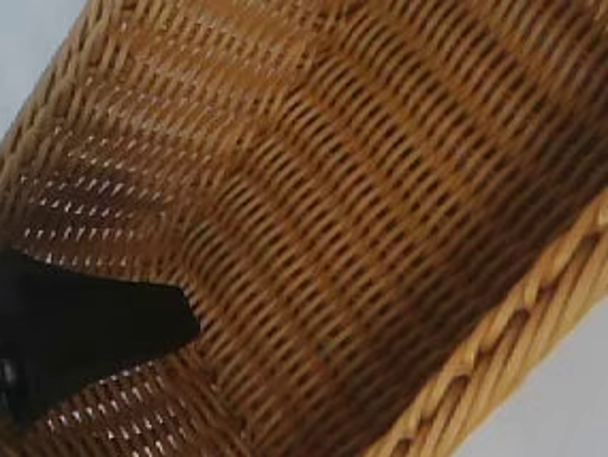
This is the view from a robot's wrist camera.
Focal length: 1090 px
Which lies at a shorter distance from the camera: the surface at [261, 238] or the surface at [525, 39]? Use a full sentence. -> Weighing the surface at [261, 238] against the surface at [525, 39] for camera distance, the nearer is the surface at [525, 39].
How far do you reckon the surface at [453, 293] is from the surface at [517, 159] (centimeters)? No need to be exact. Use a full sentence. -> The distance of the surface at [453, 293] from the surface at [517, 159] is about 5 centimeters.
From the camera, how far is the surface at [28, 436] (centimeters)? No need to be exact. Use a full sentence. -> The surface at [28, 436] has a depth from the camera of 37 centimeters.
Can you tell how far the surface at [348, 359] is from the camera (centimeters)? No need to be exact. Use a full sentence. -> From the lens, the surface at [348, 359] is about 37 centimeters away.
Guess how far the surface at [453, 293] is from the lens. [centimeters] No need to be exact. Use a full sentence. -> From the lens, the surface at [453, 293] is about 34 centimeters away.
